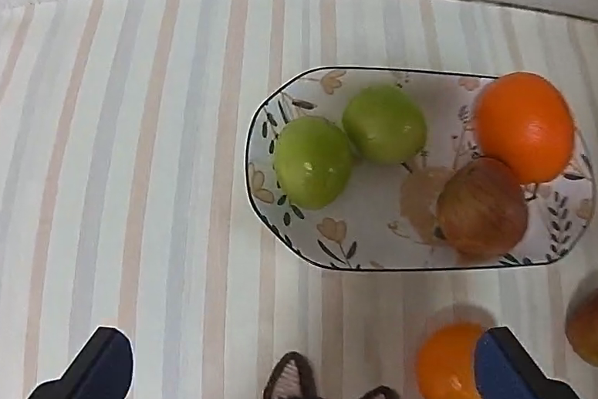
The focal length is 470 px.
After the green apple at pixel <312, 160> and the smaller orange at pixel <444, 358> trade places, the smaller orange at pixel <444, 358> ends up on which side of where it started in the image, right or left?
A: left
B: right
A: left

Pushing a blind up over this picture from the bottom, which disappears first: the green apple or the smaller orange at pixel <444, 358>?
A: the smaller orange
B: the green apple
A: the smaller orange

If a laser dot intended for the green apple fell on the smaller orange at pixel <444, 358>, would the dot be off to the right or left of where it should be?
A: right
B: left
A: right

